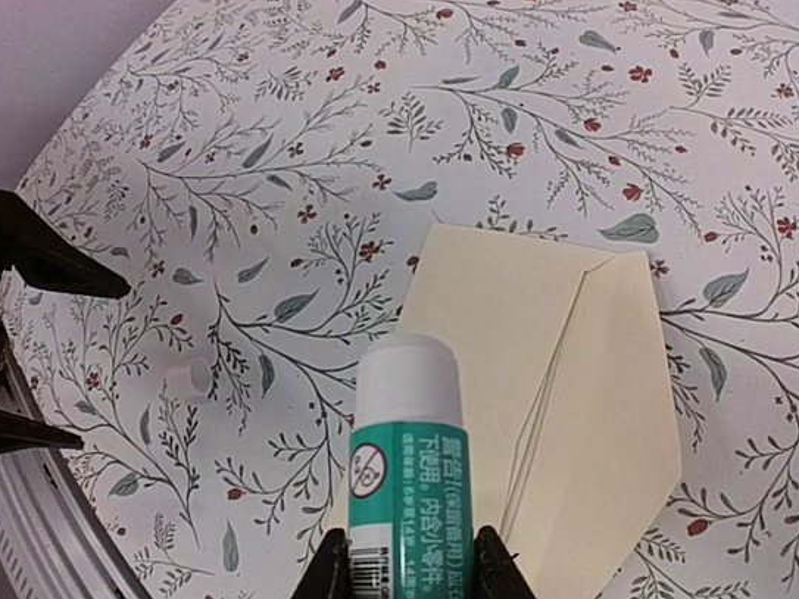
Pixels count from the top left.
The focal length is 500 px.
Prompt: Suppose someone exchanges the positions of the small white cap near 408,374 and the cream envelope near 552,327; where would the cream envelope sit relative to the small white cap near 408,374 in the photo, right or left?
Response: left

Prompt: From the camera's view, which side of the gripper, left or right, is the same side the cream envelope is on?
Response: right

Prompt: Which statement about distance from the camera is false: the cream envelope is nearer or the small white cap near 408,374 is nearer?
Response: the cream envelope is nearer

